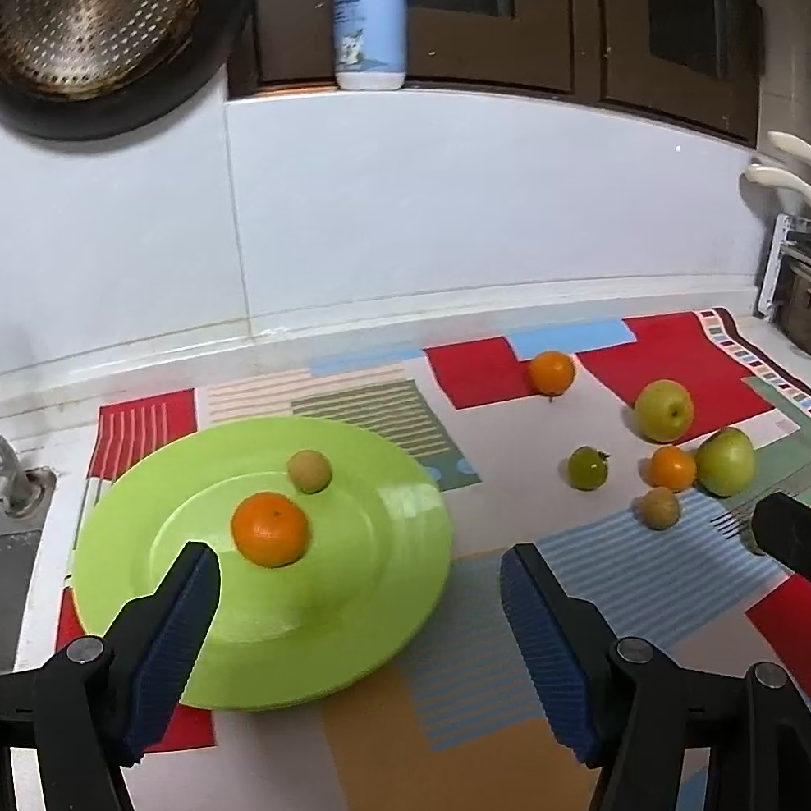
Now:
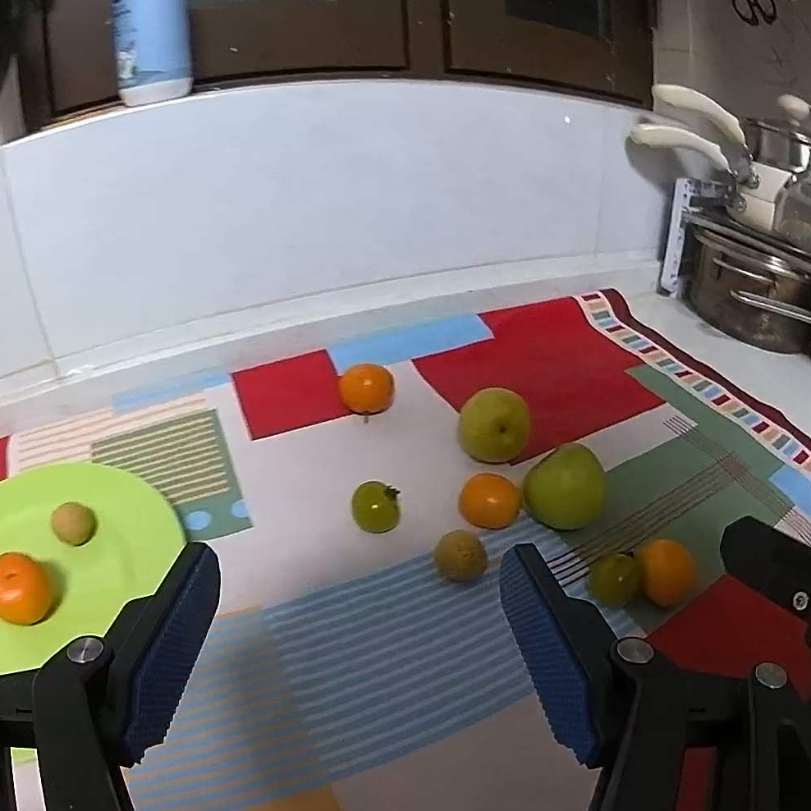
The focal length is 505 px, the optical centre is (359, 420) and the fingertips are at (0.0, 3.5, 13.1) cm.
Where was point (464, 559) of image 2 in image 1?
[668, 509]
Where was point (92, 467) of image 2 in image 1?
[312, 420]
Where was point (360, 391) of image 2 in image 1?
[550, 374]
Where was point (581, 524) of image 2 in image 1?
[734, 492]
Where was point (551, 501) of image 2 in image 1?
[720, 471]
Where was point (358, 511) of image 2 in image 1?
[571, 472]
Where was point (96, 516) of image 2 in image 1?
[331, 466]
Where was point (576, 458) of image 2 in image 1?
[737, 438]
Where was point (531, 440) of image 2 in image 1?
[691, 425]
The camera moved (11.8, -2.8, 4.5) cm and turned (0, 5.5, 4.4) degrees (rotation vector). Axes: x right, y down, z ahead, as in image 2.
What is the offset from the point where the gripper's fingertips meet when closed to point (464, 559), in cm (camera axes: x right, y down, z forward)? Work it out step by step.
Same point in image 1: (668, 509)
Lens distortion: too large to triangulate
Depth: about 24.6 cm
Right of the camera: about 5.3 cm
Down from the camera: about 7.1 cm
Offset = (right, down, depth) - fingertips = (5.3, 7.1, 24.6) - (0.0, 3.5, 13.1) = (5.3, 3.6, 11.5) cm
If I closed now, would that point be between the fingertips? no
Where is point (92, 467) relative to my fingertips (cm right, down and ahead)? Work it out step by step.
Same point in image 1: (312, 420)
Lens distortion: too large to triangulate
Depth: about 31.6 cm
Right of the camera: about -18.6 cm
Down from the camera: about 3.3 cm
Offset = (right, down, depth) - fingertips = (-18.6, 3.3, 31.6) - (0.0, 3.5, 13.1) = (-18.6, -0.2, 18.5) cm
If I closed now, would that point be between the fingertips? no
